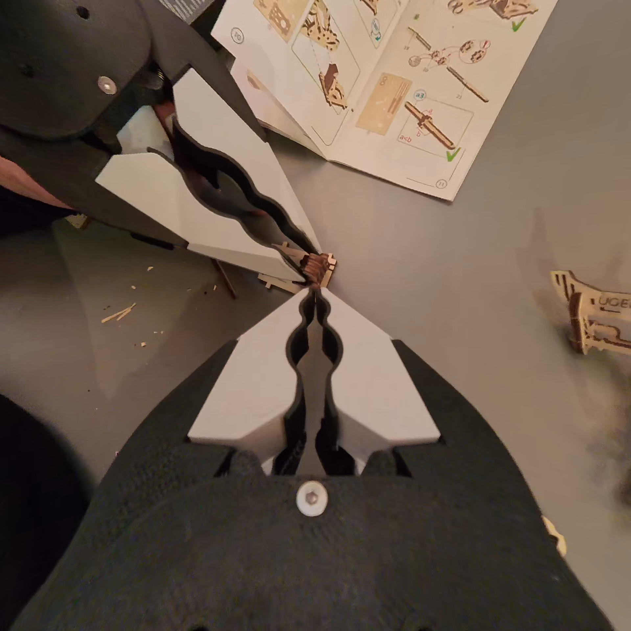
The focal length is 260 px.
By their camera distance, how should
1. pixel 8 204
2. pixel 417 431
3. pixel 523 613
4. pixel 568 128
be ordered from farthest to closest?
pixel 8 204
pixel 568 128
pixel 417 431
pixel 523 613

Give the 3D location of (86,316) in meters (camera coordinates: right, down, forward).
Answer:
(-0.184, 0.001, 0.213)

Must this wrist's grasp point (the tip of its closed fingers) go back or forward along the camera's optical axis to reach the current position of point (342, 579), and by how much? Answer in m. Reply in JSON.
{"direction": "back", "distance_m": 0.112}

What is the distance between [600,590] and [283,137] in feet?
1.04

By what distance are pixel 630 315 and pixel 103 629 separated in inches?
7.25

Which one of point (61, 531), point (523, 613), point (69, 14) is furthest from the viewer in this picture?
point (61, 531)

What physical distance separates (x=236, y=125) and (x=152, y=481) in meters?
0.14

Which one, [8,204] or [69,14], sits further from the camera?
[8,204]

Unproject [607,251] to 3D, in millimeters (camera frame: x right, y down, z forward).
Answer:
(159, -35, 144)

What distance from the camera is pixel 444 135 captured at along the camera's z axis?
171 millimetres

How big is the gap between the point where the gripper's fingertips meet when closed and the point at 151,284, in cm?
13.8

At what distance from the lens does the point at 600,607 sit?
12.5 cm

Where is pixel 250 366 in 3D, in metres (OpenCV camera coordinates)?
(-0.020, 0.016, 0.083)

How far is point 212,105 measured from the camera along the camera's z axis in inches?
4.78

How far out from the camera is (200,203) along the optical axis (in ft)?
0.41

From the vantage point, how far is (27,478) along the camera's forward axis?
0.19 meters

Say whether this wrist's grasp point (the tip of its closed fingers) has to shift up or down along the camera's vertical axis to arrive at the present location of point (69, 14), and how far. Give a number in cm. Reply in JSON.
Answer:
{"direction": "up", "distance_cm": 9.4}

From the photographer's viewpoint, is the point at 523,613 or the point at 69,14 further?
the point at 69,14

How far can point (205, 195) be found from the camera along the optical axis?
20.2 centimetres

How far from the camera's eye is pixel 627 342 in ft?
0.41

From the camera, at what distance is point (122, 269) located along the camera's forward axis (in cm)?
21.2

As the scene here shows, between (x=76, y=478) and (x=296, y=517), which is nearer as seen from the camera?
(x=296, y=517)

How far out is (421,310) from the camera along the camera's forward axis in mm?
161

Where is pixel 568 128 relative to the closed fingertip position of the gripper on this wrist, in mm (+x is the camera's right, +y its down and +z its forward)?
(149, -96, 4)

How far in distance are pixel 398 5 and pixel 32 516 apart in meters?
0.43

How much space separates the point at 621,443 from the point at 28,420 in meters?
0.39

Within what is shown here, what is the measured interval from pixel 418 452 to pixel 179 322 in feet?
0.60
